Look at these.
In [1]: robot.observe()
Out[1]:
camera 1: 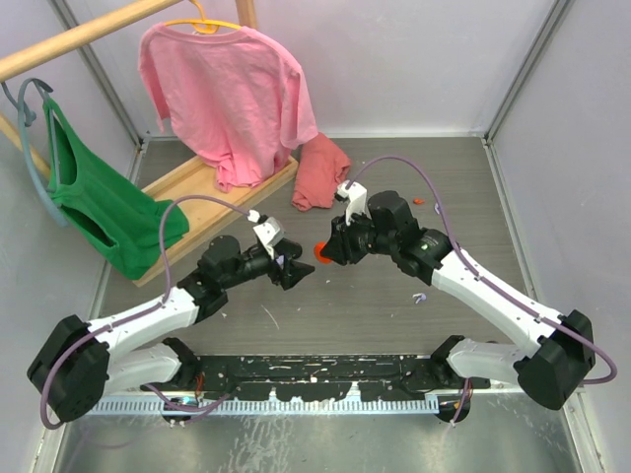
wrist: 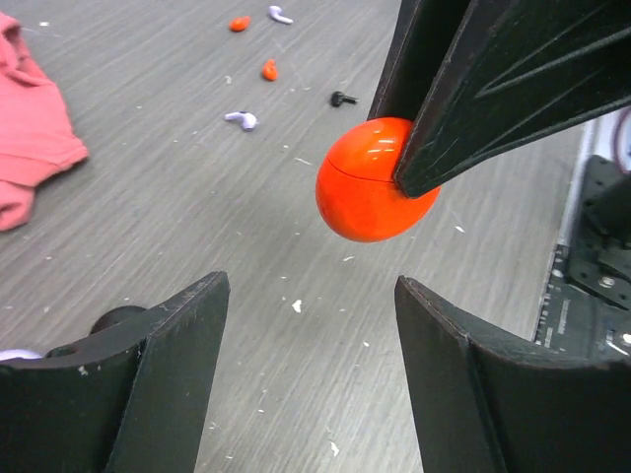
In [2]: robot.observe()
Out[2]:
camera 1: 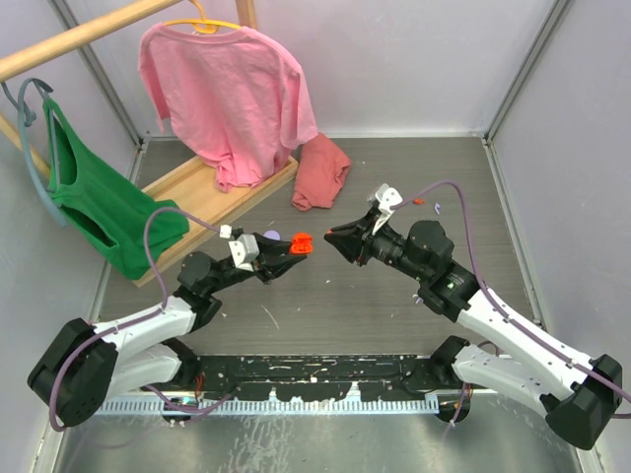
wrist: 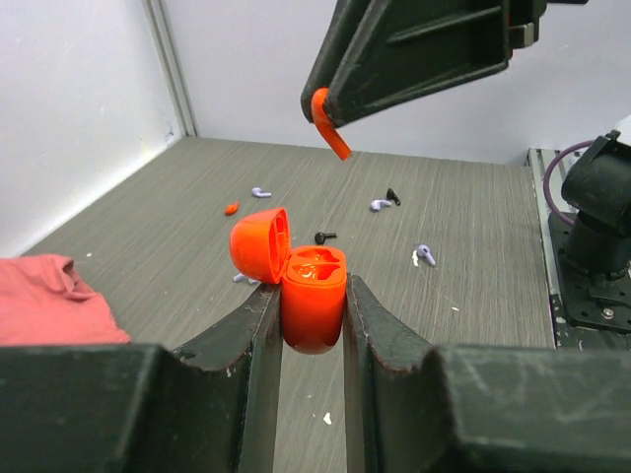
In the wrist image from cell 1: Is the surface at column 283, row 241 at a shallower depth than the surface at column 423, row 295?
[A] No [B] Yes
A
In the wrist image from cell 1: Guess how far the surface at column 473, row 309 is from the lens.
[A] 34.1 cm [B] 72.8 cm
A
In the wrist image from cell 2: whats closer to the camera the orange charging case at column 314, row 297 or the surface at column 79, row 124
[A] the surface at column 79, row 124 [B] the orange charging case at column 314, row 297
B
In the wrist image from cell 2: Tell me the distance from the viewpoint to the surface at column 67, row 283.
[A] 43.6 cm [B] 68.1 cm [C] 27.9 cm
A
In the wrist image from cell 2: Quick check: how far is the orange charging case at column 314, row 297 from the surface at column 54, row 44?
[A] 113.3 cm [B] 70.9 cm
B
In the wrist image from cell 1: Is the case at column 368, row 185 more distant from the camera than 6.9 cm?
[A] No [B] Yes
B
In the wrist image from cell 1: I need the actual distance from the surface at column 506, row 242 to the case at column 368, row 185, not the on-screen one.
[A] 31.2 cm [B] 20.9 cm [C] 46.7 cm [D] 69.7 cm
A
